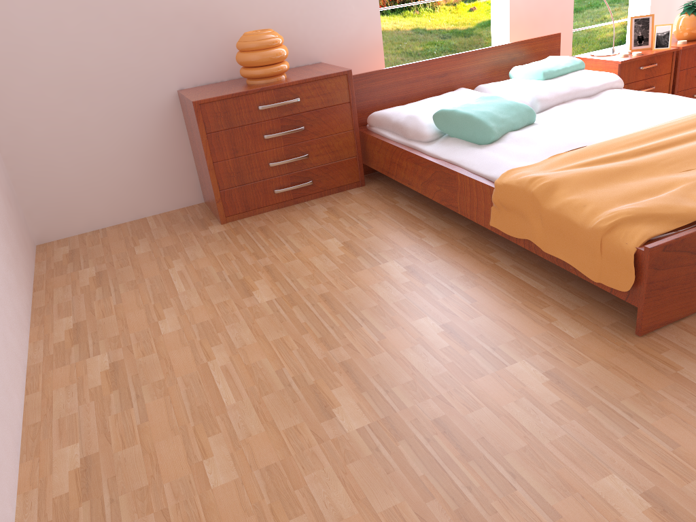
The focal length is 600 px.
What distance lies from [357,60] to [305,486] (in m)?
2.63

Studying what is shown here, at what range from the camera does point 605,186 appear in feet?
6.70

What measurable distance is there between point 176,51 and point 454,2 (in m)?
3.56

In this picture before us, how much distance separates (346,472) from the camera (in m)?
1.47

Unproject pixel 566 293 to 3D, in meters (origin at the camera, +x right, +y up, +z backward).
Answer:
(0.75, -0.11, -2.07)

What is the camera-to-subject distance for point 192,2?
3.00 metres

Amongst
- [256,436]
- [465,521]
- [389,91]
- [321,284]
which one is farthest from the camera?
[389,91]

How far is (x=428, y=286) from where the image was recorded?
223 centimetres

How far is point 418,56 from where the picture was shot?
584 cm

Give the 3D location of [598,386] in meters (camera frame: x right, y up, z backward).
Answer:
(0.68, -0.34, -1.63)

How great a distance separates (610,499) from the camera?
51.4 inches

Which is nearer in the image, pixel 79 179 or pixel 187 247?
pixel 187 247

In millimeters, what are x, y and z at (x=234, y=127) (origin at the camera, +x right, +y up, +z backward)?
(-548, 643, -2901)

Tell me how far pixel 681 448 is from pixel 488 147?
4.96 feet

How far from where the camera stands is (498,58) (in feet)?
11.6

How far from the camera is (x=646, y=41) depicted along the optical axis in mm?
3532

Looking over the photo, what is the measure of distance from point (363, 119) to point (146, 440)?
2199 mm

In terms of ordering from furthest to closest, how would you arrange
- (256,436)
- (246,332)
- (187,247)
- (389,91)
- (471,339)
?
1. (389,91)
2. (187,247)
3. (246,332)
4. (471,339)
5. (256,436)

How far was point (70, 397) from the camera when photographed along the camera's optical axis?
189 centimetres

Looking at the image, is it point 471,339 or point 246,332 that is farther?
point 246,332

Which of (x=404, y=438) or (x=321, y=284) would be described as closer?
(x=404, y=438)

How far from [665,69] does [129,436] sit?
346 cm

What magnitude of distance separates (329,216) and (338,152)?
0.41 meters
